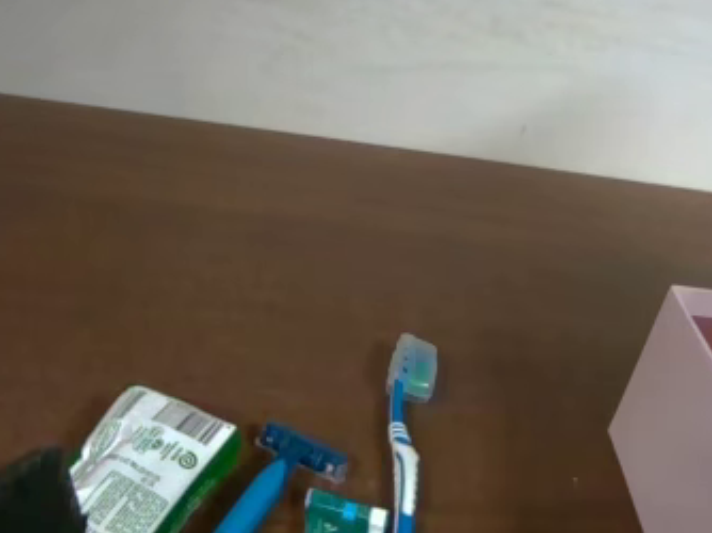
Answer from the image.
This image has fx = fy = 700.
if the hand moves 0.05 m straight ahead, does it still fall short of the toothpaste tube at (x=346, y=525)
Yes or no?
yes
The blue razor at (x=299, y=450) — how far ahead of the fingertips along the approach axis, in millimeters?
Roughly 157 mm ahead of the tips.
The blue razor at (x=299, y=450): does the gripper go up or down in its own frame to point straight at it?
To aim directly at the blue razor at (x=299, y=450), the end effector must shift, in its own frame, down.
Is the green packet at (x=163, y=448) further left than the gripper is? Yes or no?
yes
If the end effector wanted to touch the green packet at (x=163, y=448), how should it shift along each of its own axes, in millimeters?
The TCP reaches the green packet at (x=163, y=448) after a tool-frame translation of 96 mm left, 116 mm down and 128 mm forward.
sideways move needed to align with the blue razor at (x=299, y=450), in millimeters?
It comes to 51 mm left.
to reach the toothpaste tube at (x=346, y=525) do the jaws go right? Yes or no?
no
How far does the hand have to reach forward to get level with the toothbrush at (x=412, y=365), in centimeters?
I'd say 22.0 cm.
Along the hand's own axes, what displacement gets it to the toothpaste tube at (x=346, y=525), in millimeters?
It's 28 mm left, 149 mm down and 123 mm forward in the gripper's frame.
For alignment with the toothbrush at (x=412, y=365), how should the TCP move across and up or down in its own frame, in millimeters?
In the gripper's frame, pointing the fingers straight at the toothbrush at (x=412, y=365) calls for a shift of 3 mm left and 144 mm down.
